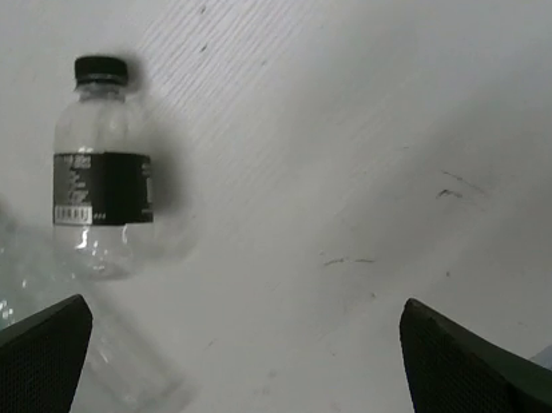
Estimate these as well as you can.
What distance is point <376, 301> from the camera at? (Unit: cm) Number only.
Answer:
36.1
Give me the range from the camera to point <11, 388>. (Unit: cm) Number only.
Answer:
10.0
Tell me the distance from the viewpoint to point <408, 259>. (Unit: cm) Number only.
Answer:
35.1
what depth is point <492, 110> at
(Unit: cm) Number only.
Answer:
32.0
Need the closer of point <535, 103> and point <325, 308> to the camera.
Answer:
point <535, 103>
Is point <107, 253> at less than 20 centimetres from the camera? Answer yes or no.
Answer:
No
